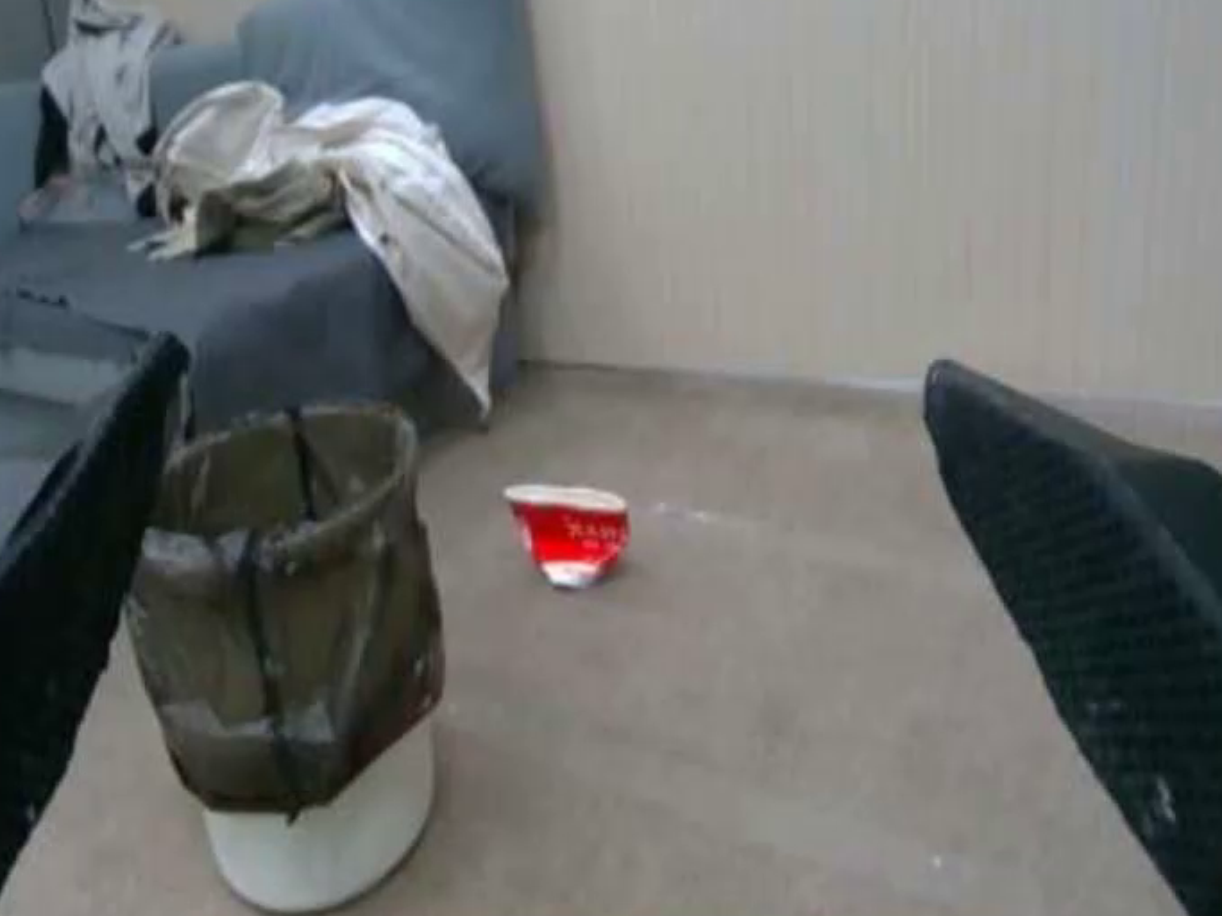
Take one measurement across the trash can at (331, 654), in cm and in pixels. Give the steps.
True span ≈ 22.4 cm
Edge pixels: (143, 681), (440, 640)
Span in pixels = √((440 - 143)² + (681 - 640)²) = 300 px
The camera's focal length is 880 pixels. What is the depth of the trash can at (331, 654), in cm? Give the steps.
Distance = focal length × true span / span in pixels = 880 × 22.4 / 300 = 65.7 cm
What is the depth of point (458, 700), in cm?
89.0
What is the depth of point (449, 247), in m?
1.36
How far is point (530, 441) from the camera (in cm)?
141.7
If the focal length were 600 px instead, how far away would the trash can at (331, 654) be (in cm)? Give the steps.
Distance = focal length × true span / span in pixels = 600 × 22.4 / 300 = 44.8 cm
